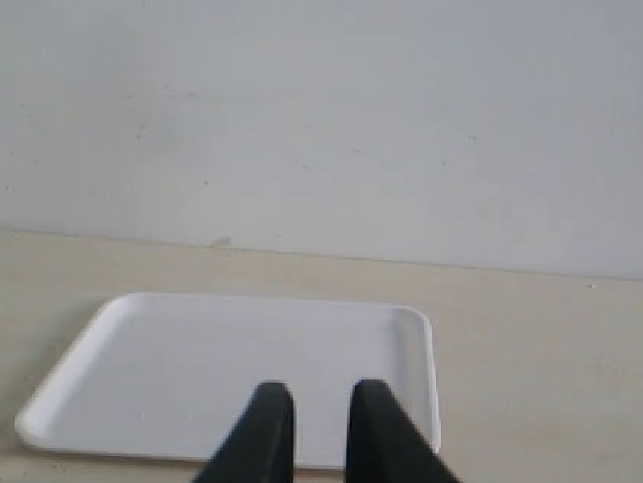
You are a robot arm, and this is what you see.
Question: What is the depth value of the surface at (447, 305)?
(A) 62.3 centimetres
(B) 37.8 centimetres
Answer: A

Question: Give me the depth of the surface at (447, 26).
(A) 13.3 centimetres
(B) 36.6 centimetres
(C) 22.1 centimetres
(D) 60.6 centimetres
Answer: D

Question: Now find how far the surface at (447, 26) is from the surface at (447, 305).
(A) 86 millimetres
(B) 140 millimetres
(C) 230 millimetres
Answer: C

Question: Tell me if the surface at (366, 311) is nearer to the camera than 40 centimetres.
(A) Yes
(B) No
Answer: B

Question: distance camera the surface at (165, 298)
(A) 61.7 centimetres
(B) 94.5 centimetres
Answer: A

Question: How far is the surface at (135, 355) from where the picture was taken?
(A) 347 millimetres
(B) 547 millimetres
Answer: B

